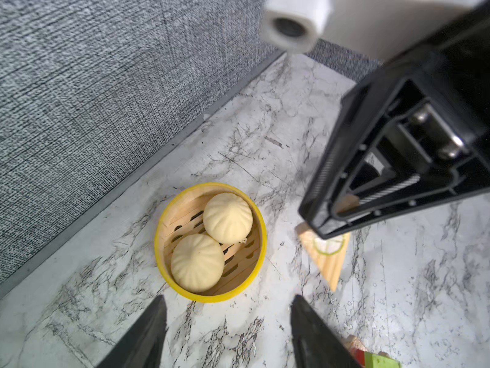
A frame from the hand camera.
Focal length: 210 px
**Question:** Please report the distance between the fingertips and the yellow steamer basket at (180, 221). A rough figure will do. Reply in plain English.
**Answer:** It's 26cm.

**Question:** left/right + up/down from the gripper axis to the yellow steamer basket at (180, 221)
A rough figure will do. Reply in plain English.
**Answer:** It's 7cm left and 11cm down.

